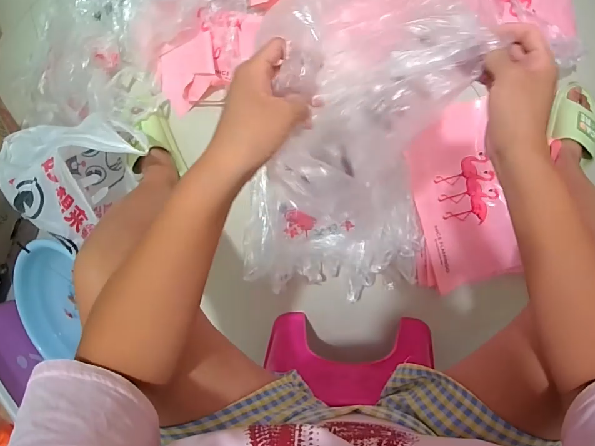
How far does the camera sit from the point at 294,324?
74.2cm

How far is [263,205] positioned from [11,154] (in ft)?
1.933

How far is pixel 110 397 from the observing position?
0.236m

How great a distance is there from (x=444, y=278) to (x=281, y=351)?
341 millimetres

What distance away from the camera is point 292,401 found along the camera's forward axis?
17.70 inches

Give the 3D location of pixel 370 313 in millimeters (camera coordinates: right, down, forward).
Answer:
(146, 190, 774)

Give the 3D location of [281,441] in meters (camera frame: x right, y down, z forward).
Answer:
(-0.015, 0.150, 0.231)

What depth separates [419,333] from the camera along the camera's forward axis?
2.375 ft

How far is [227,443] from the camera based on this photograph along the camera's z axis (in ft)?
0.748

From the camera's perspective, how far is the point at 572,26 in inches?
23.61

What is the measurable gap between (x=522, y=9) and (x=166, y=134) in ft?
2.553

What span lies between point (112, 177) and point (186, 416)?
0.620m

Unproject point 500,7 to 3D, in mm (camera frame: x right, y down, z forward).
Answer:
(401, -423, 598)

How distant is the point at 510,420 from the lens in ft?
1.027

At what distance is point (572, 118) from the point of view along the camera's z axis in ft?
1.884

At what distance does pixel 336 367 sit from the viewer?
601 millimetres
